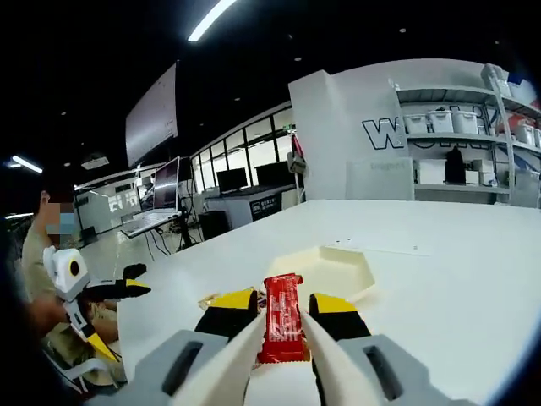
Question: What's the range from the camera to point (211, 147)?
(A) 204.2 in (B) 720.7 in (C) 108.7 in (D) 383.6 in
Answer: A

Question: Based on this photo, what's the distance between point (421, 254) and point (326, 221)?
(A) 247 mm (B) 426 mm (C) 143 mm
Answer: B

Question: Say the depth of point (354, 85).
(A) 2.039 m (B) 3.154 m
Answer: A

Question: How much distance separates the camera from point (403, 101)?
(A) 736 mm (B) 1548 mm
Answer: B

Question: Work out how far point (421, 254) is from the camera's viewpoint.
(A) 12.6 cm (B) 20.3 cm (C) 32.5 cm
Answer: C

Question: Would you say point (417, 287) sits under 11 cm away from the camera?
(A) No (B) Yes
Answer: A

